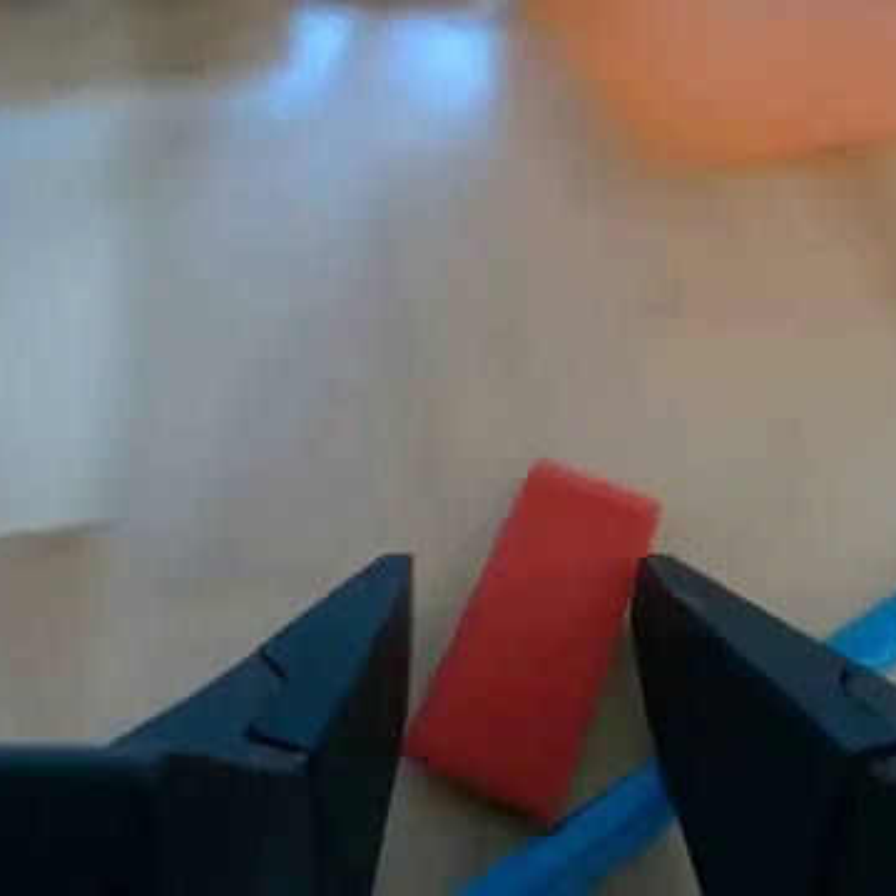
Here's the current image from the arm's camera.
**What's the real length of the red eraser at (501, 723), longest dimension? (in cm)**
4.3 cm.

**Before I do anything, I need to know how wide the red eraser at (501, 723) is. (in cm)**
1.9 cm.

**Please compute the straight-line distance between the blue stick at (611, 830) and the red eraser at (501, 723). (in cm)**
1.7 cm.

